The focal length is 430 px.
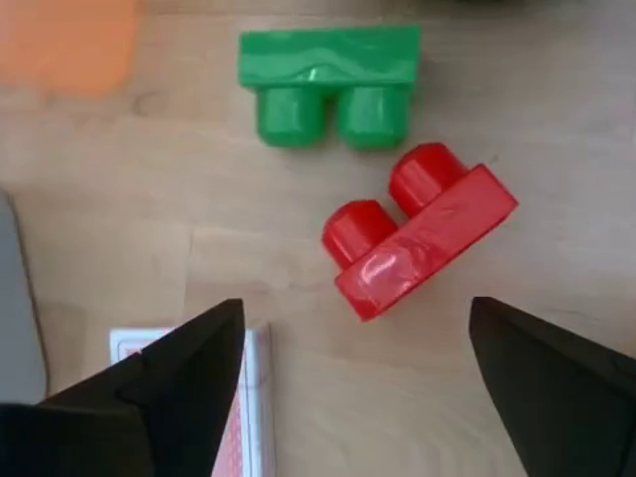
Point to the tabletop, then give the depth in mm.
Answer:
(631, 211), 153 mm

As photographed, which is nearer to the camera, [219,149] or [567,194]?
[567,194]

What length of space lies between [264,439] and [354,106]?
0.135 m

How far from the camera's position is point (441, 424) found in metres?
0.168

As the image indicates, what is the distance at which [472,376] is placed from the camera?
0.166 meters

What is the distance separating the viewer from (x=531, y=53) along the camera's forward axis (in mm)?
160

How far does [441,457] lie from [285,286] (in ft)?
0.304

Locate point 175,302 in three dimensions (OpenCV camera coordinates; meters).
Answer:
(-0.065, 0.029, 0.194)

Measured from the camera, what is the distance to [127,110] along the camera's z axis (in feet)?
0.650

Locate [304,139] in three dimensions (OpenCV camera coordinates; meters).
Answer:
(-0.005, -0.037, 0.163)

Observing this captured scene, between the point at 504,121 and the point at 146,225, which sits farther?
the point at 146,225

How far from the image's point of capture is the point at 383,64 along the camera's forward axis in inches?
5.65

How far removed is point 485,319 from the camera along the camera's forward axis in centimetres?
9.7

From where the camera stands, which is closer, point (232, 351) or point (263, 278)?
point (232, 351)

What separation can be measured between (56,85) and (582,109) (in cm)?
23.2

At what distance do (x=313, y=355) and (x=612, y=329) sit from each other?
4.46 inches

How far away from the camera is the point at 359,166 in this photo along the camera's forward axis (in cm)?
17.5

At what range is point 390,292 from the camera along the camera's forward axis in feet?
0.469
